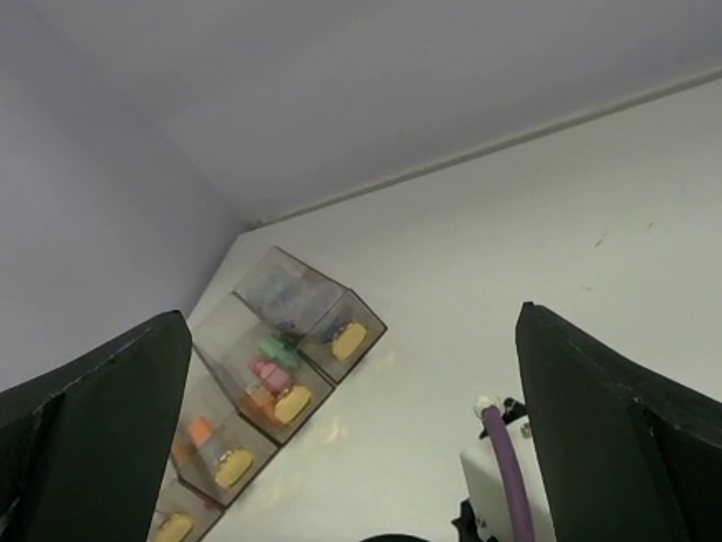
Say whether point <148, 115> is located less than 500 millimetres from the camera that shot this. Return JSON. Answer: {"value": false}
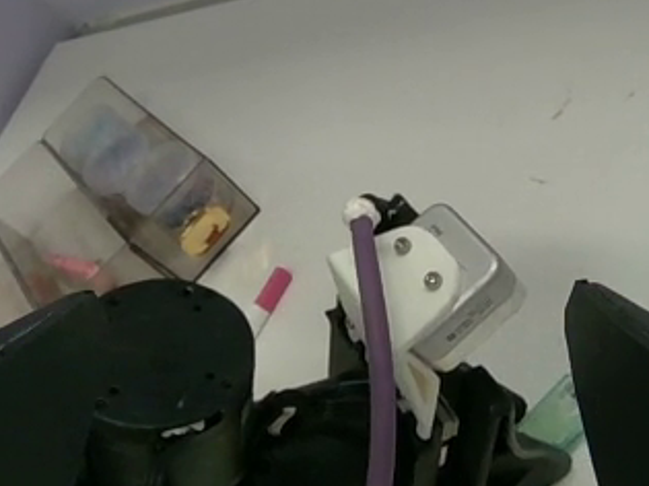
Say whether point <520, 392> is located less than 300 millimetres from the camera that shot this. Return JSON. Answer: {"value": false}
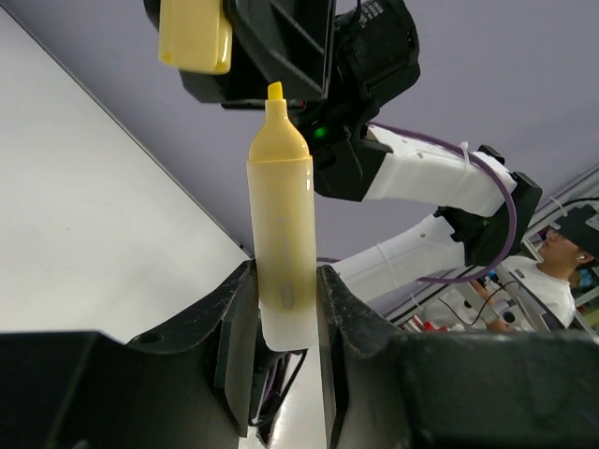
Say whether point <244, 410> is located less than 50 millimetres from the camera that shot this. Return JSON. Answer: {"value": false}
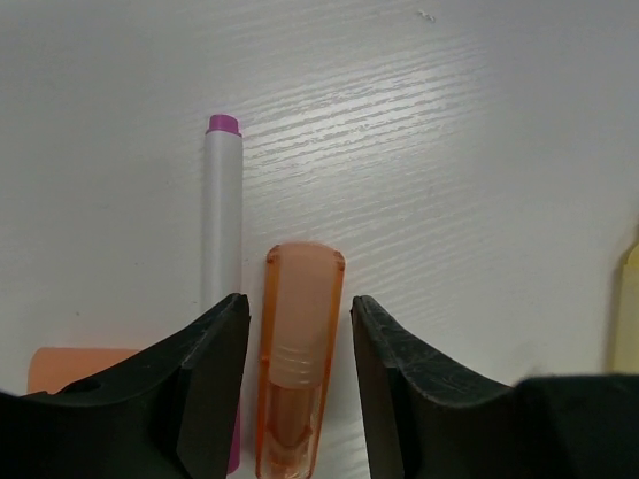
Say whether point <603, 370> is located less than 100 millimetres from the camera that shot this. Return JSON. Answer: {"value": false}
